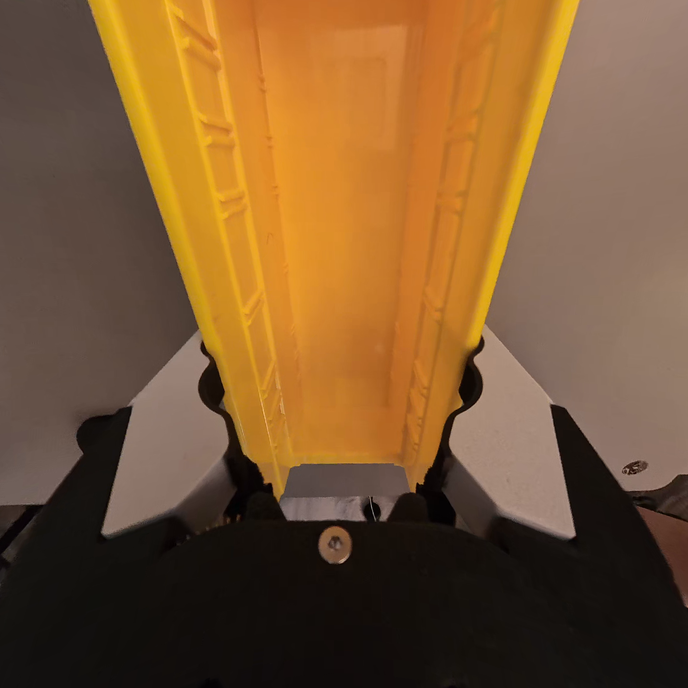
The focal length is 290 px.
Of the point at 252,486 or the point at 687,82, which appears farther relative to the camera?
the point at 687,82

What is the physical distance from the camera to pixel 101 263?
0.894ft

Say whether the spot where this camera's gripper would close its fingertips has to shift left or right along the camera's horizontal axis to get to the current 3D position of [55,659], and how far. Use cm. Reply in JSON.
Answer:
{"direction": "left", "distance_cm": 4.1}

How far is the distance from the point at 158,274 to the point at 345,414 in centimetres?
22.5

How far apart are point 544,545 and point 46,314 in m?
0.431

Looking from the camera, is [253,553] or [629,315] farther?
[629,315]

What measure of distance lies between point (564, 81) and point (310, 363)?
0.926 feet

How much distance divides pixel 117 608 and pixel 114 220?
0.305 m

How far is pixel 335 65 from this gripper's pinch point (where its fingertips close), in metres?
0.138

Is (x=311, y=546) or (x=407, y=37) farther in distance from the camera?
(x=407, y=37)

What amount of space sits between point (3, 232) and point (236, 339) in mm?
302

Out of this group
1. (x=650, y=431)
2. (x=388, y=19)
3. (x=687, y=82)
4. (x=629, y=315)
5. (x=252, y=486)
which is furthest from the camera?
(x=650, y=431)

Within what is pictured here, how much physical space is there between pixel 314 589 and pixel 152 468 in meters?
0.046

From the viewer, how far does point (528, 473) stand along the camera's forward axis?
0.065 m

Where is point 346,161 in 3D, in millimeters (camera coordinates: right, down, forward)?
(1, -115, 182)

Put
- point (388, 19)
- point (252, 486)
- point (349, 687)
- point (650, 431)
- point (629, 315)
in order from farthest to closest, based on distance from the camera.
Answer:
point (650, 431) > point (629, 315) > point (388, 19) > point (252, 486) > point (349, 687)

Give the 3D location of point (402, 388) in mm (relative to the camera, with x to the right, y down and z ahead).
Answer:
(43, 33, 214)

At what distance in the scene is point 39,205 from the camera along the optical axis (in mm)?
245

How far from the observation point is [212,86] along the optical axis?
106 mm

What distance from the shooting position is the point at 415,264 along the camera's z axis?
0.169 metres

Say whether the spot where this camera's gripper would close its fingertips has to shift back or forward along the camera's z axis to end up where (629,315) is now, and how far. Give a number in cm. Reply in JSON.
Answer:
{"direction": "forward", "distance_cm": 15.2}

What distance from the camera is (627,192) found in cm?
24.3

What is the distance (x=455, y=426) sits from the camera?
0.250ft

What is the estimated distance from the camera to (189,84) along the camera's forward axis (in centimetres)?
9.1

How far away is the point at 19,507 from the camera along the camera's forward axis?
1851 mm

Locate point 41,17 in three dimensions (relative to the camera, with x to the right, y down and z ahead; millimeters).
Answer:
(-196, -211, 187)

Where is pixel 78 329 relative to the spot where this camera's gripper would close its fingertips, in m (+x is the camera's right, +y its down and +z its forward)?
(-0.285, -0.001, 0.158)
